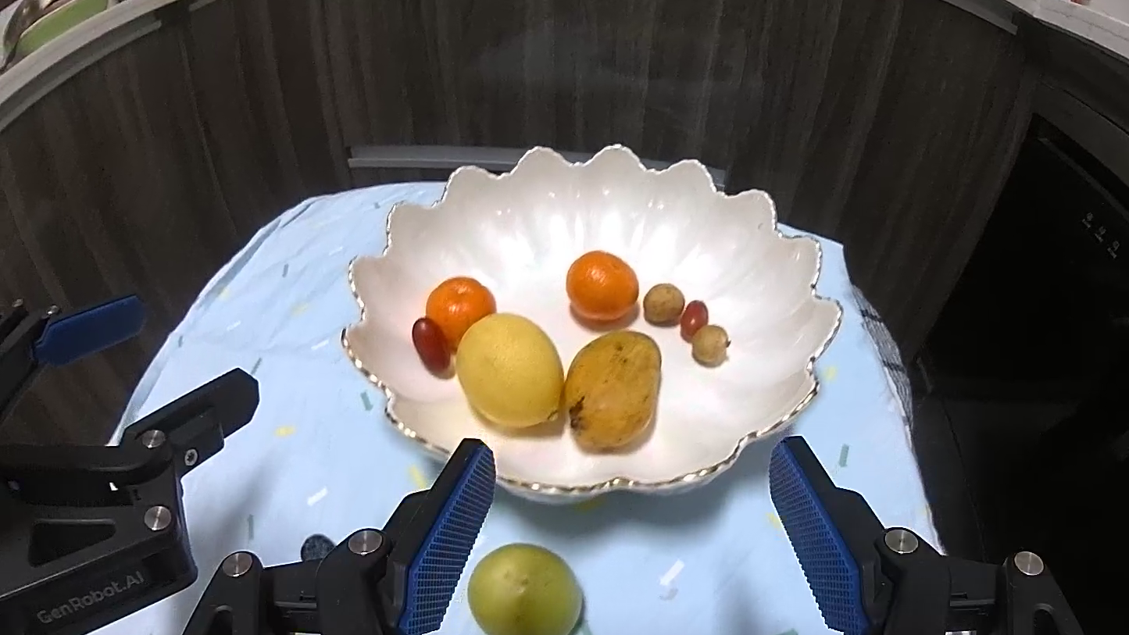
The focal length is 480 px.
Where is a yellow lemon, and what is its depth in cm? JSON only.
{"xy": [509, 369], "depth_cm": 22.6}
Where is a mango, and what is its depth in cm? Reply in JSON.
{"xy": [613, 388], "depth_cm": 23.4}
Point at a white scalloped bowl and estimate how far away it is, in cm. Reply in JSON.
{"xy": [789, 278], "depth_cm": 29.6}
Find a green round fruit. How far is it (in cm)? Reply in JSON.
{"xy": [524, 595], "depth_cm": 15.9}
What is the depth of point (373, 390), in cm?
27.1
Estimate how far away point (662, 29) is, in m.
0.50
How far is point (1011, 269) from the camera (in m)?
0.50
